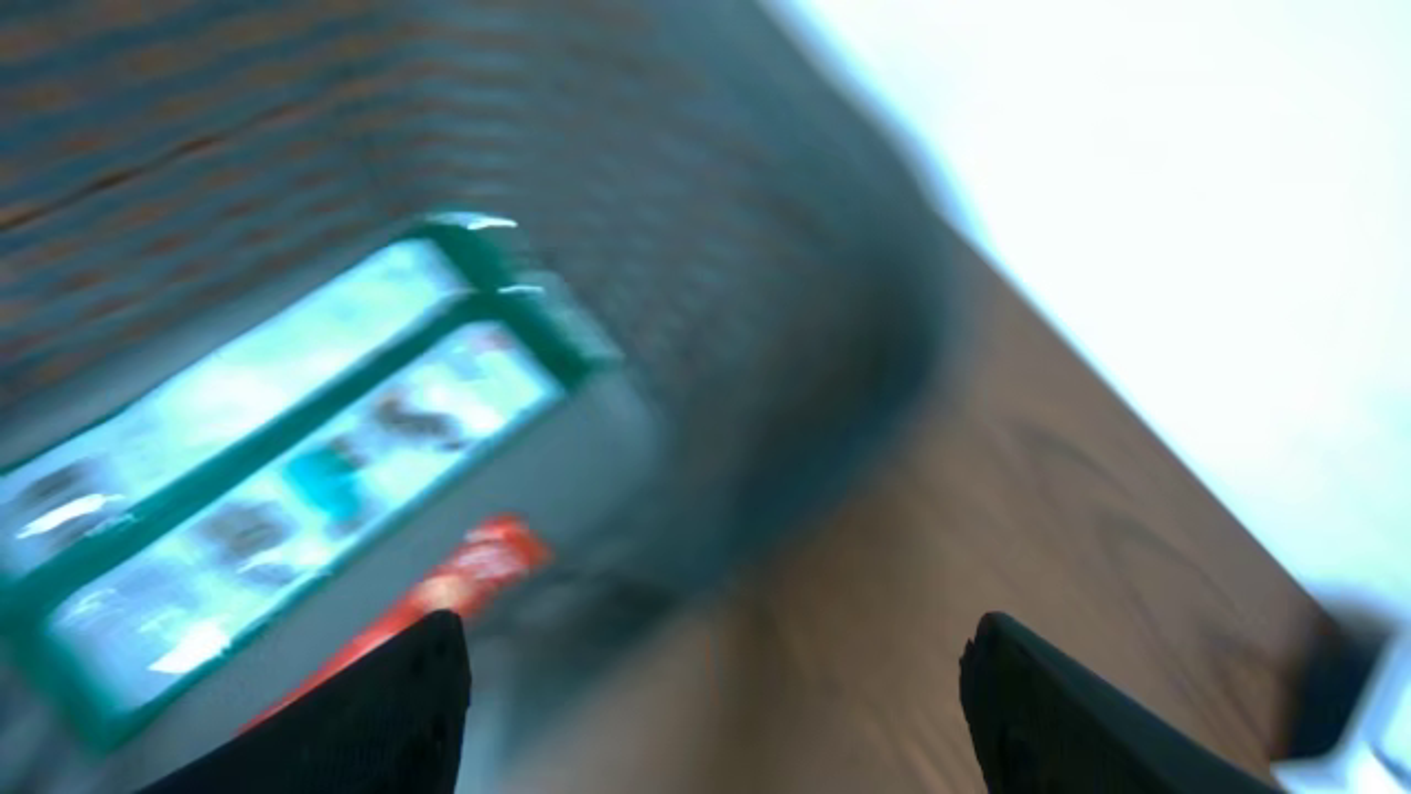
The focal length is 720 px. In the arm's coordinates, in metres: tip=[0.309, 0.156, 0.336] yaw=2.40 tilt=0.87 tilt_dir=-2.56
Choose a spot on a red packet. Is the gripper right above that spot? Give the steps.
Red packet: pixel (497, 554)
Going straight down, the gripper lands at: (540, 669)
Gap right in the picture ≈ -0.029 m
Gap up in the picture ≈ 0.059 m
Picture right, in the arm's axes = (cos(yaw), sin(yaw)) = (cos(2.40), sin(2.40)) = (-0.737, 0.675)
Picture up, in the arm's axes = (-sin(yaw), cos(yaw)) = (-0.675, -0.737)
Move = gap right * picture right + gap up * picture up = -0.029 * (-0.737, 0.675) + 0.059 * (-0.675, -0.737) = (-0.018, -0.063) m
New position = tip + move = (0.309, 0.156) + (-0.018, -0.063) = (0.291, 0.093) m
Length of the move = sqrt((-0.018)^2 + (-0.063)^2) = 0.066 m
Lined up (within 0.02 m)? 0.066 >= 0.02, so no
